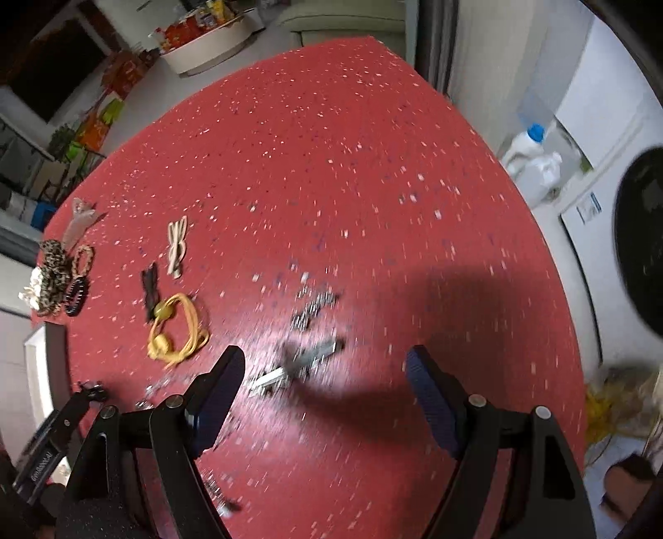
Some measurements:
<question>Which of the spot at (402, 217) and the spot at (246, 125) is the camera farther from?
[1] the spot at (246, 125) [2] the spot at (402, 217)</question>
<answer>[1] the spot at (246, 125)</answer>
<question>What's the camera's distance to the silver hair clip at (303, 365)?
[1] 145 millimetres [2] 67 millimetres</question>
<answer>[1] 145 millimetres</answer>
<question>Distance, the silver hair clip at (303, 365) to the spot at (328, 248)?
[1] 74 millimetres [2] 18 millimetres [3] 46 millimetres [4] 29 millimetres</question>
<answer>[1] 74 millimetres</answer>
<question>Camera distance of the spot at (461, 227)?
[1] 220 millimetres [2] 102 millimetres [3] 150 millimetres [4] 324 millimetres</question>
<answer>[3] 150 millimetres</answer>
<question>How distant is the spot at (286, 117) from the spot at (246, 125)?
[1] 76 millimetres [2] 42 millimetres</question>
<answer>[2] 42 millimetres</answer>
